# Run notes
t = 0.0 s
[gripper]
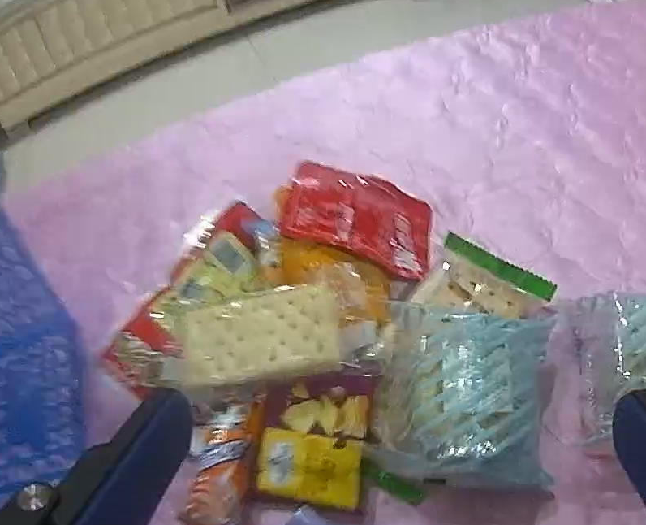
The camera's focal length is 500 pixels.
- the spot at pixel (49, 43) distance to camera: 46.7 in.
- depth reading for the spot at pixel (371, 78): 15.5 in.
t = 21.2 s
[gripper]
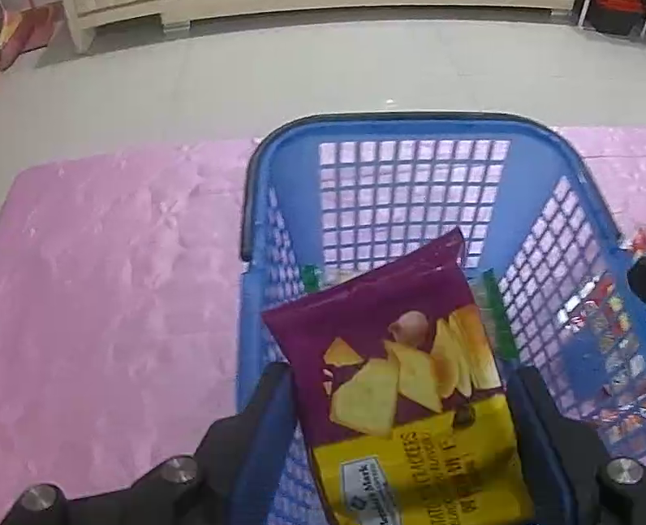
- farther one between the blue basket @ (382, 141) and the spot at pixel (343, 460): The blue basket @ (382, 141).
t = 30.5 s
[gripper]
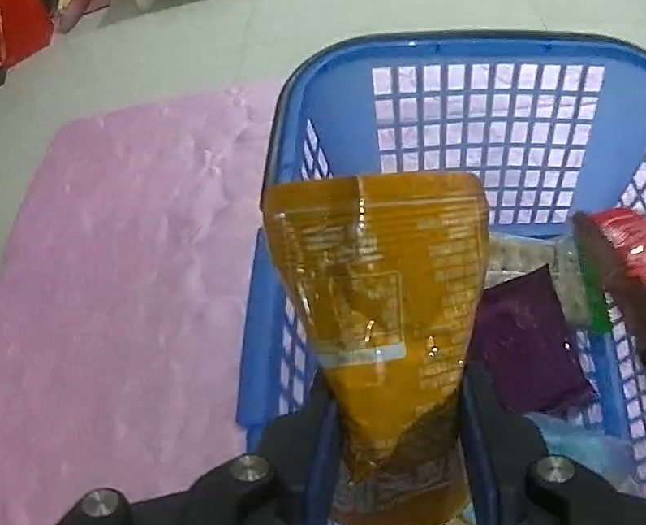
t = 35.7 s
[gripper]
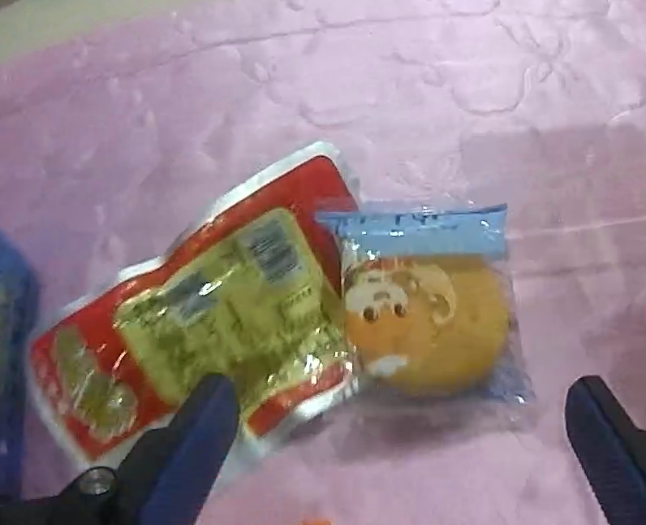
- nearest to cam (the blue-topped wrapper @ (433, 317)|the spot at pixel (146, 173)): The blue-topped wrapper @ (433, 317).
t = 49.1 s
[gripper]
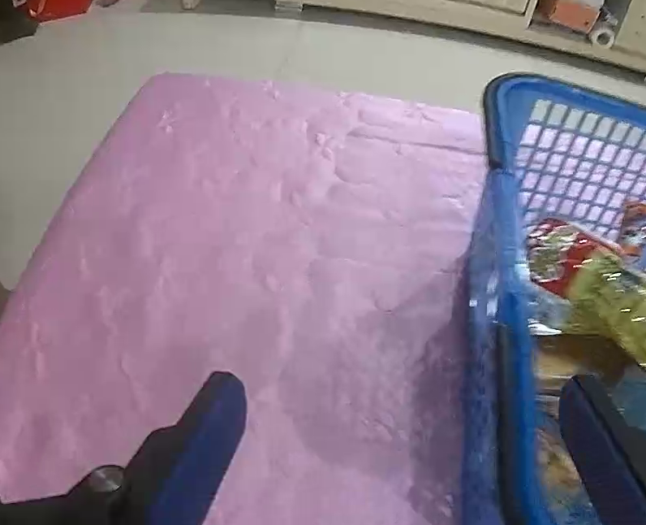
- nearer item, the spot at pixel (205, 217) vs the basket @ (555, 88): The basket @ (555, 88).
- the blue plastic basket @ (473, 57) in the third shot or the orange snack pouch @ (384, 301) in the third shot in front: The orange snack pouch.
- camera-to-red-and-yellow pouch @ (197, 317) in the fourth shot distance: 6.3 in.
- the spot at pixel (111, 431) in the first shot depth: 9.5 in.
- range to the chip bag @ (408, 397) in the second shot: 4.0 in.
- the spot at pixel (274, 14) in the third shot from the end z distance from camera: 47.1 in.
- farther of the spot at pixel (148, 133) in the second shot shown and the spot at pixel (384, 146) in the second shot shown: The spot at pixel (148, 133) in the second shot shown.
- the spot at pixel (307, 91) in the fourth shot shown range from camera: 8.9 in.
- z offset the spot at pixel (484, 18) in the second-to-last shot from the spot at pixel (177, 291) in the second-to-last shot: 2.9 in.
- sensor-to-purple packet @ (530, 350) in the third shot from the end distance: 8.5 in.
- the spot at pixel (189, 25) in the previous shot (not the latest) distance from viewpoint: 10.3 in.
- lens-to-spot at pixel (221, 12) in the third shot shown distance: 49.3 in.
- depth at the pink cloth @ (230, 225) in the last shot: 12.8 in.
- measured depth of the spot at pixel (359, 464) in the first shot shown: 7.8 in.
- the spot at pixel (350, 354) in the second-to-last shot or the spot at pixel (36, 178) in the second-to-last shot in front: The spot at pixel (350, 354) in the second-to-last shot.
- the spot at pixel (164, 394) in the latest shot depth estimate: 9.9 in.
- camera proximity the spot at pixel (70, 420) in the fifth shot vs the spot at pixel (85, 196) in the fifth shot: The spot at pixel (70, 420) in the fifth shot.
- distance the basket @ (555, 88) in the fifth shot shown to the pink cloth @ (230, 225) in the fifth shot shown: 8.6 in.
